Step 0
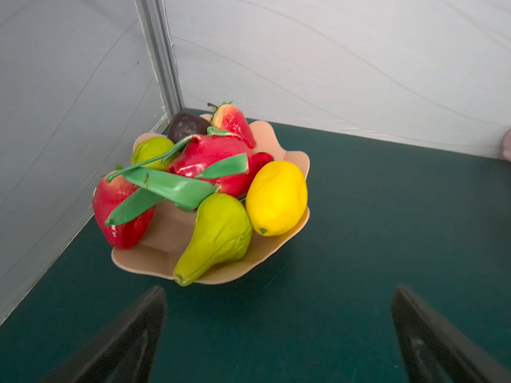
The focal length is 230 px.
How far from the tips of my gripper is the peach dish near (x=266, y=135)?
29 cm
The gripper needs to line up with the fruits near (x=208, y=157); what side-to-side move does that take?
Left by 7 cm
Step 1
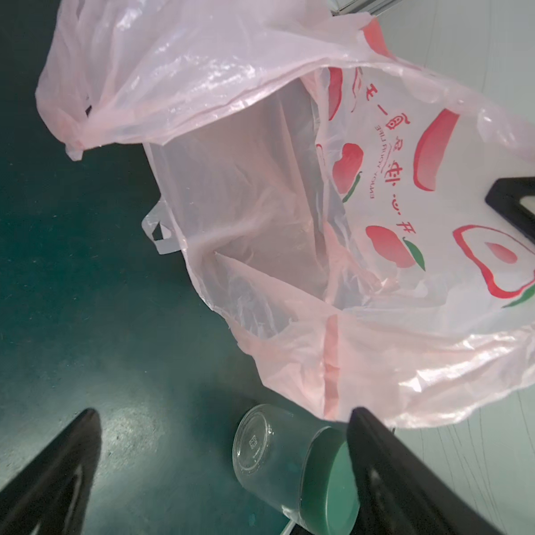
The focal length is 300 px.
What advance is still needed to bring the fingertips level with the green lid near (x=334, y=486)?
9 cm
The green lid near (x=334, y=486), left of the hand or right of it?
Right
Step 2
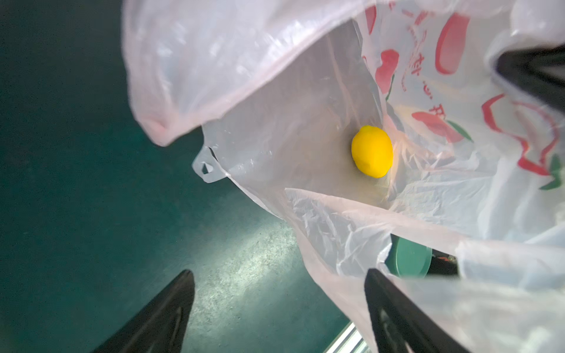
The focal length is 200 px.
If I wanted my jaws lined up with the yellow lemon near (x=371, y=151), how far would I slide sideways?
Right by 15 cm
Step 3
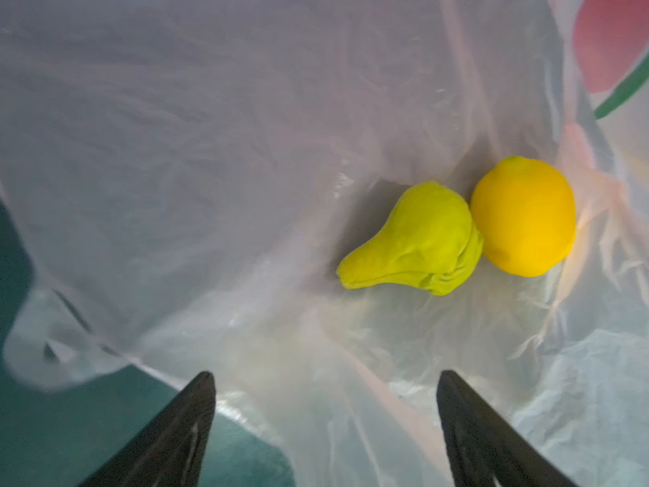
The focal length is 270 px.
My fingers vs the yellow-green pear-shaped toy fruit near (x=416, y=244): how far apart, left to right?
Right by 5 cm
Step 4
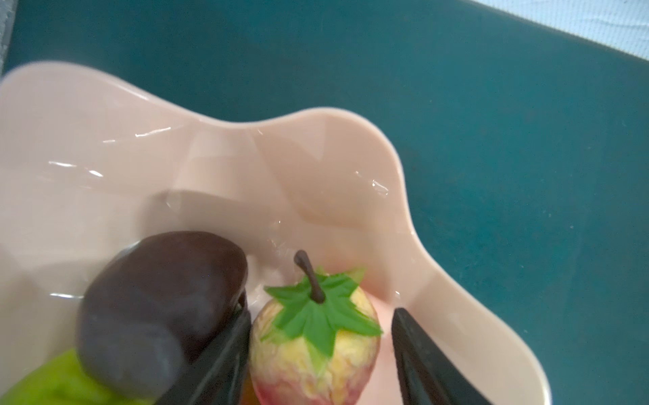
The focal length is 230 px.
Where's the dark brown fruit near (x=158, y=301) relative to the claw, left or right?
Left
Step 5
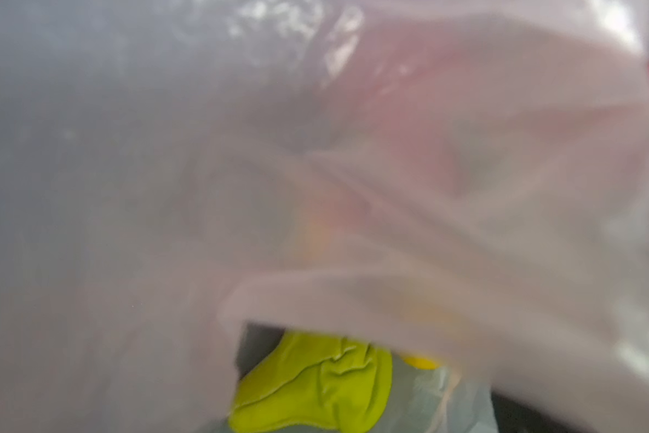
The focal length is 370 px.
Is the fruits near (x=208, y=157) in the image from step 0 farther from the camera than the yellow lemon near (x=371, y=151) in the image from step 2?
No
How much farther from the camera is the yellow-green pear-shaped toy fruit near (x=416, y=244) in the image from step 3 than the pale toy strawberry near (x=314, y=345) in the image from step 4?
9 cm
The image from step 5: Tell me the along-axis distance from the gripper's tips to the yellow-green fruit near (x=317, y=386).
6 cm
